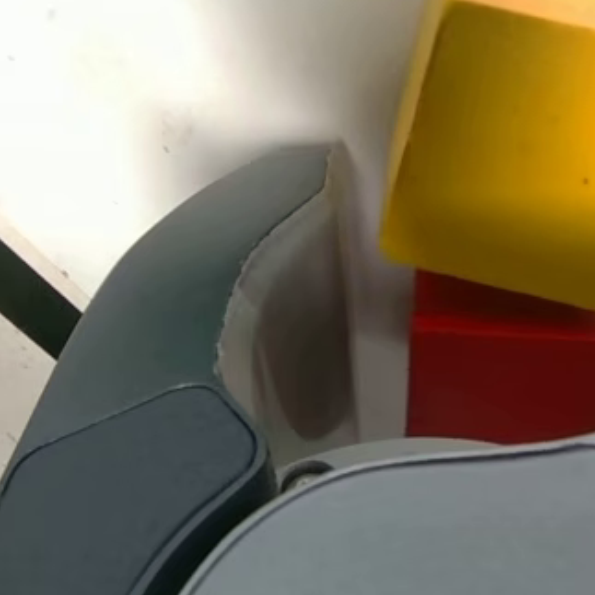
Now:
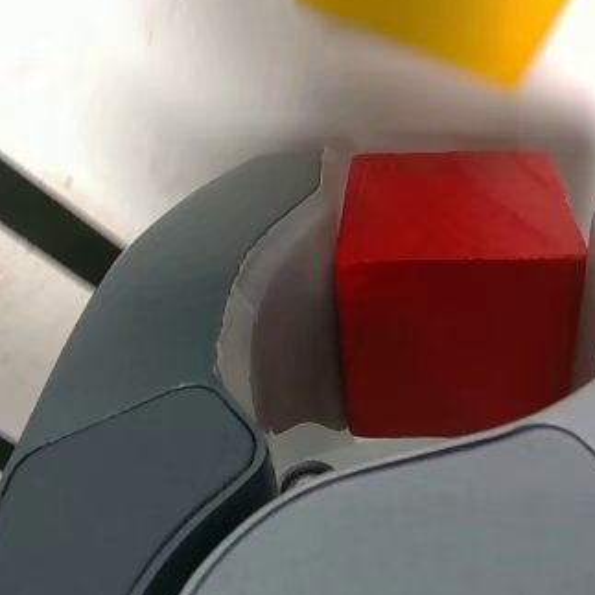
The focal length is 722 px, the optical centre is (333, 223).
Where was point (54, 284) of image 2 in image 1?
[36, 366]
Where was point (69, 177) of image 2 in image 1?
[65, 271]
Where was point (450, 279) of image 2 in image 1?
hidden
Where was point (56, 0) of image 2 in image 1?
[70, 100]
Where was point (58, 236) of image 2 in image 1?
[47, 323]
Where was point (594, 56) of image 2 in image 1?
out of view
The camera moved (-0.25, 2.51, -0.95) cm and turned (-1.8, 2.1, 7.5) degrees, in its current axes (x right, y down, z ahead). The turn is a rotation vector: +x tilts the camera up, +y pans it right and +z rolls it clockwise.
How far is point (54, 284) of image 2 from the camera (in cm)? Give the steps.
Same point in image 1: (36, 366)
Lens distortion: small
Without the rotation = (36, 366) rotated by (1.8, -2.1, -7.5) degrees = (27, 384)
Parallax in y = 384 − 284 = 100 px
Pixels from centre = 384 − 223 = 161 px
Depth = (focal length × move down − pixels from centre × move ahead) / parallax = (722 × 2.51 − 161 × (-0.95)) / 100 = (1812.22 − (-152.95)) / 100 = 1965.17 / 100 = 19.7 cm
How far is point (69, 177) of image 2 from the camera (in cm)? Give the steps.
Same point in image 1: (65, 271)
Lens distortion: small
Without the rotation = (65, 271) rotated by (1.8, -2.1, -7.5) degrees = (42, 286)
Parallax in y = 286 − 177 = 109 px
Pixels from centre = 286 − 223 = 63 px
Depth = (focal length × move down − pixels from centre × move ahead) / parallax = (722 × 2.51 − 63 × (-0.95)) / 109 = (1812.22 − (-59.85)) / 109 = 1872.07 / 109 = 17.2 cm
